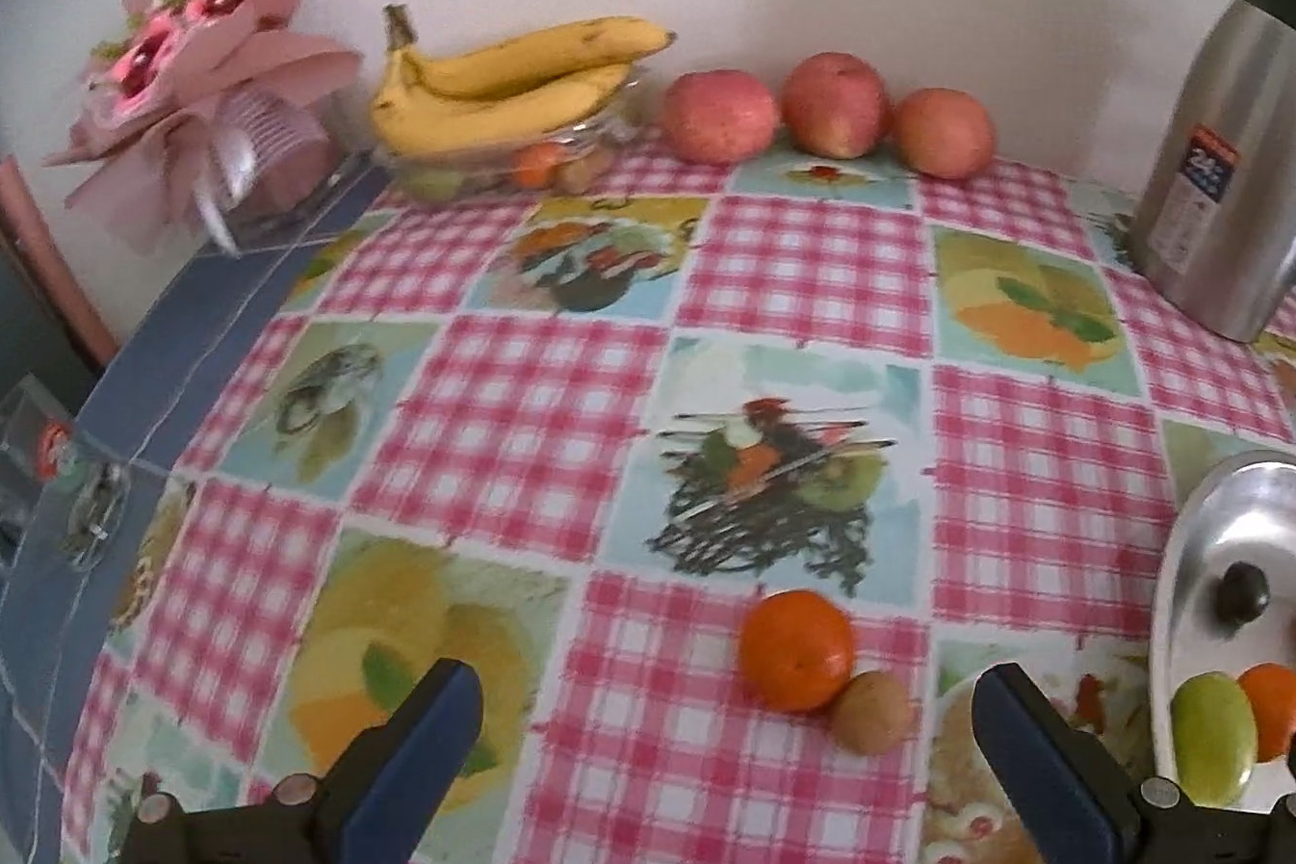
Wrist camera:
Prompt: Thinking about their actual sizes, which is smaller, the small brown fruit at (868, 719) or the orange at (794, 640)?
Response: small brown fruit

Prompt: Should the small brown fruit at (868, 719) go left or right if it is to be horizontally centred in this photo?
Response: left

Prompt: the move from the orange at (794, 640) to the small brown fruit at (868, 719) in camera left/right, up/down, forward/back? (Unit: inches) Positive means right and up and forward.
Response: 0.9, -0.9, -0.3

